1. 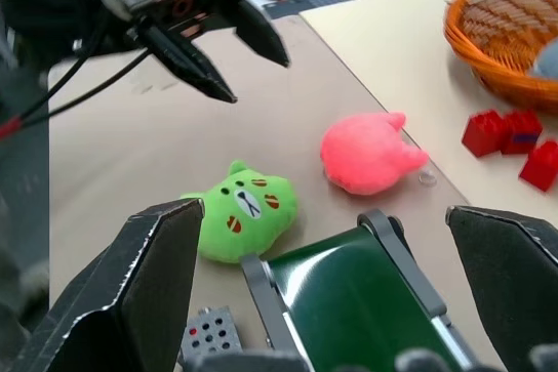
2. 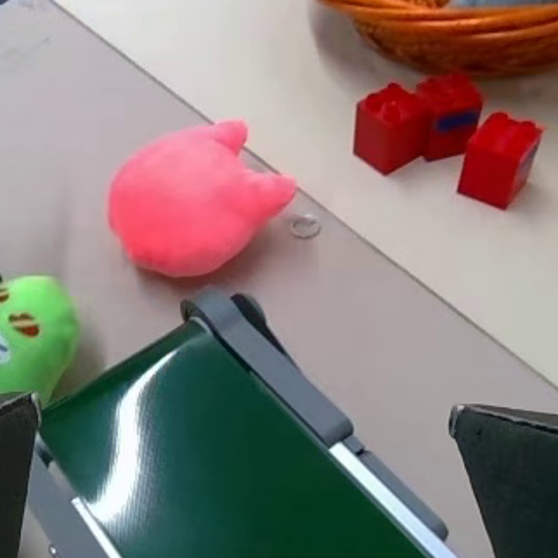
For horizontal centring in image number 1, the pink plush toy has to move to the left.
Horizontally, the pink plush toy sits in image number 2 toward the left.
